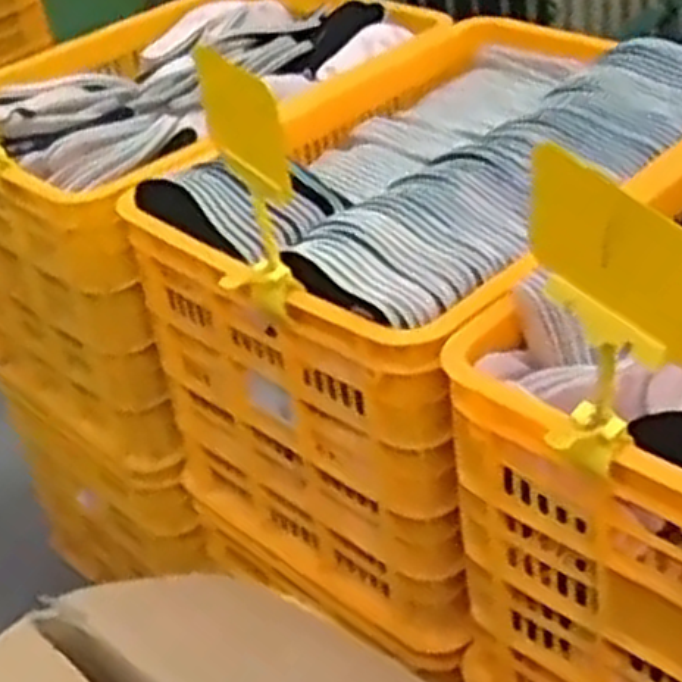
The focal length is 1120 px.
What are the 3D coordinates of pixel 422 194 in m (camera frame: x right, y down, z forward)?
(0.076, -0.136, 1.037)

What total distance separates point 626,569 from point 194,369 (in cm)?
52.4

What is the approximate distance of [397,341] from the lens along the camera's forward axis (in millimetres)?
892

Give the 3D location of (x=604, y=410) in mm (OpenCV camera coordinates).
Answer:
(175, 46, 748)

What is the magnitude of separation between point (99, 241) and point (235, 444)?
25.6 centimetres

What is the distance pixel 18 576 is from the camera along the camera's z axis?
1.71 m

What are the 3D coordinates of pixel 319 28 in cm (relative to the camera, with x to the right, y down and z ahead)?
(-2.7, -39.9, 141.2)

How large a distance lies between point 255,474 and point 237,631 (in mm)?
387

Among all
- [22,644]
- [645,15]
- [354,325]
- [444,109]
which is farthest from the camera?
[645,15]

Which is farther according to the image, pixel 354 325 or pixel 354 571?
pixel 354 571

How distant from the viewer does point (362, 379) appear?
3.132 feet

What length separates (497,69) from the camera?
1.35m

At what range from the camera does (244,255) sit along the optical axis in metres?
1.02

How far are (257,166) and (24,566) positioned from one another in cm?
105.2

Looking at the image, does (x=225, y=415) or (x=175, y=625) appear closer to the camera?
(x=175, y=625)

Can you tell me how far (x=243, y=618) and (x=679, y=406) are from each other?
1.138 ft

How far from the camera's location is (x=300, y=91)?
135.5 centimetres

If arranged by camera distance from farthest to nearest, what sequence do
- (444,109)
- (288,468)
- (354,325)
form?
1. (444,109)
2. (288,468)
3. (354,325)

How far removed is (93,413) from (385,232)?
0.55m

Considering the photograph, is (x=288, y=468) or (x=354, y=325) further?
(x=288, y=468)

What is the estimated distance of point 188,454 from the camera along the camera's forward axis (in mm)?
1292

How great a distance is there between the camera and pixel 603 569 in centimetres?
85.1

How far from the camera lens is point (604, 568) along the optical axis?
2.779 feet
